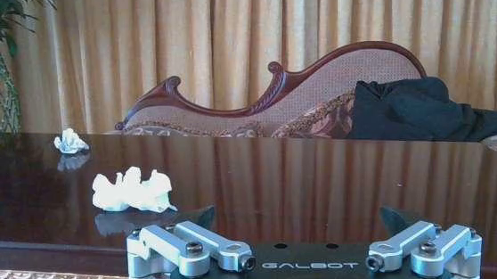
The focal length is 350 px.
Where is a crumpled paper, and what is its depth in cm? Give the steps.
Location: (131, 192)
Endpoints: (92, 188), (171, 190)
Span in the image = √((171 − 92)² + (190 − 188)²) = 79 px
True span ≈ 7.9 cm
Distance from the camera = focal length × true span / span in the image = 350 × 7.9 / 79 = 35.0 cm
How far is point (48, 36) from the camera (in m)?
2.363
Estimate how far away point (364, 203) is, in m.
0.382
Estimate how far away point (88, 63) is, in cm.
237.8
